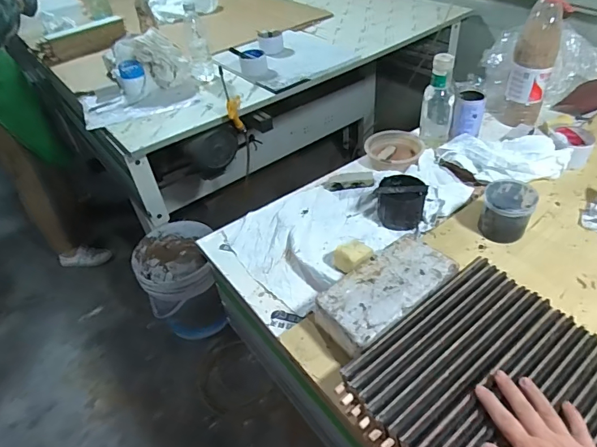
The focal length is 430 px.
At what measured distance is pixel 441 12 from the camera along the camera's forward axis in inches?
61.67

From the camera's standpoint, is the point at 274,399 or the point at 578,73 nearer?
the point at 578,73

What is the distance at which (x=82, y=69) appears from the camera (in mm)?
1465

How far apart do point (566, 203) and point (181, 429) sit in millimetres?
1341

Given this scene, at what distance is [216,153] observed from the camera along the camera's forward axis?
1.302 metres

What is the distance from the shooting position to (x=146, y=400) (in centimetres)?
156.7

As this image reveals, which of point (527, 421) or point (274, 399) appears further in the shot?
point (274, 399)

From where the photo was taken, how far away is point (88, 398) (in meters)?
1.570

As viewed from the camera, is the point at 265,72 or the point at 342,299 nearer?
the point at 342,299

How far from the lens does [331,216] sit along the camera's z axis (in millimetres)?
834

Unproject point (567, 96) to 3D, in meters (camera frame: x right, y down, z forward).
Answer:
(0.684, -0.321, 1.059)

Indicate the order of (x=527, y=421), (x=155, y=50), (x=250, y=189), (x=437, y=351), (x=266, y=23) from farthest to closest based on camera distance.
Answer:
(x=250, y=189), (x=266, y=23), (x=155, y=50), (x=437, y=351), (x=527, y=421)

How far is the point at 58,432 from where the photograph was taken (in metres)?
1.461

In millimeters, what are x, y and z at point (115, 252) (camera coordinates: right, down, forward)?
(-861, 137, 2049)

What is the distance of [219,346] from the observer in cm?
168.1

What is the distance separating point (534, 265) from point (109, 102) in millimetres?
1203

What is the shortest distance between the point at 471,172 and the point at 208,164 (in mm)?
804

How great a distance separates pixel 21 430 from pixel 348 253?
140.6cm

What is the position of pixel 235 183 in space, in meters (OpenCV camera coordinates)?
(-0.284, -0.180, 1.965)

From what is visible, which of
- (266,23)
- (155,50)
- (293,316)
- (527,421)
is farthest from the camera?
(266,23)

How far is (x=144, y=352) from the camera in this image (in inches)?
68.07

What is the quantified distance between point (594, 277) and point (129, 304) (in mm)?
1735

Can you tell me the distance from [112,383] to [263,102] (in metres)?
1.181
